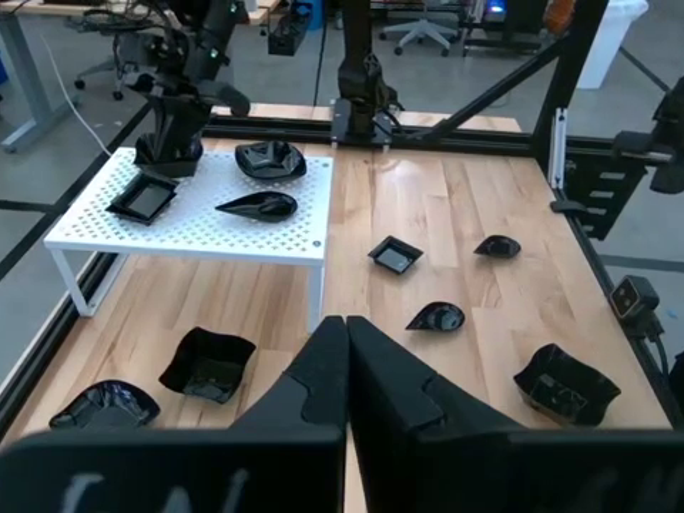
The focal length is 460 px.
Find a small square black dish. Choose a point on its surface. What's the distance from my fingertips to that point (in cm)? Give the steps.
Where the fingertips would meet: pixel (348, 341), depth ≈ 11.0 cm
Small square black dish: pixel (395, 255), depth ≈ 69.5 cm
Ahead = object depth − fingertip depth = 69.5 − 11.0 = 58.5 cm
Right of the fingertips ≈ 12.4 cm
Down from the fingertips ≈ -2.7 cm
Distance = √(ahead² + right² + down²) = √(58.5² + 12.4² + (-2.7)²) = 59.9 cm
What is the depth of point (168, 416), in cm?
50.0
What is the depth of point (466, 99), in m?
3.06
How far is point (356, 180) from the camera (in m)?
0.86
